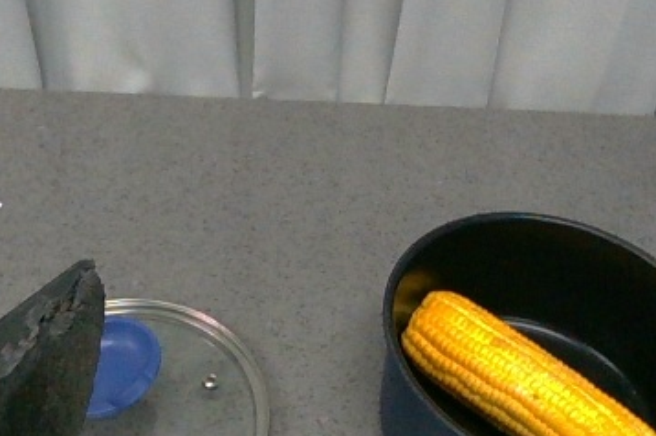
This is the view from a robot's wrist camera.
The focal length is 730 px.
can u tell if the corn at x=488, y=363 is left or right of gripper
Right.
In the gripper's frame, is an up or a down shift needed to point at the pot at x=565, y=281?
Down.
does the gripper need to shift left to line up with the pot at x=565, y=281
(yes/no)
No.
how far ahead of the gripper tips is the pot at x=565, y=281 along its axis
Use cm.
26.3 centimeters.
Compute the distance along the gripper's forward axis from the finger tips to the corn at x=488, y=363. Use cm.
18.6 centimeters.
